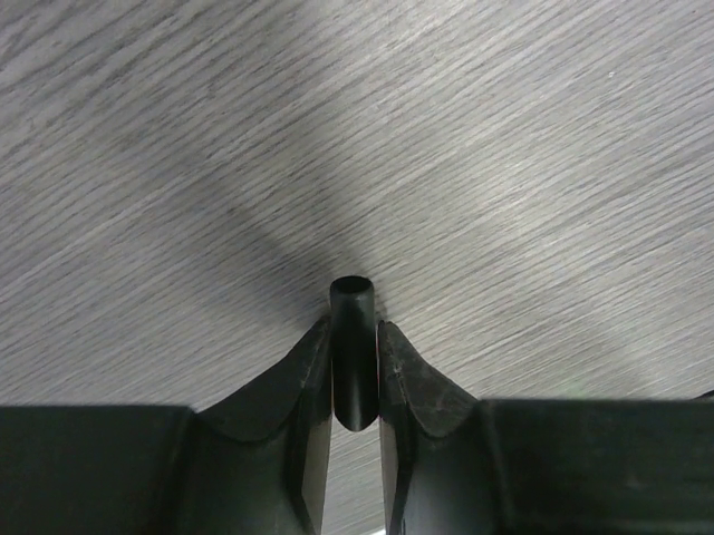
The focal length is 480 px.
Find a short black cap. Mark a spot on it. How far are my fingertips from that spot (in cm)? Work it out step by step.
Where the fingertips would meet: at (353, 328), depth ≈ 14.9 cm
Short black cap: at (354, 373), depth ≈ 12.3 cm
Ahead = object depth - fingertip depth = 12.3 - 14.9 = -2.6 cm
Right of the fingertips ≈ 0.1 cm
Down from the fingertips ≈ 0.8 cm
Total distance = sqrt(ahead^2 + right^2 + down^2) = sqrt((-2.6)^2 + 0.1^2 + 0.8^2) = 2.7 cm
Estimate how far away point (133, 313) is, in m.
0.132
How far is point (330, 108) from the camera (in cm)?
10.2
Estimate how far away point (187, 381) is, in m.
0.156
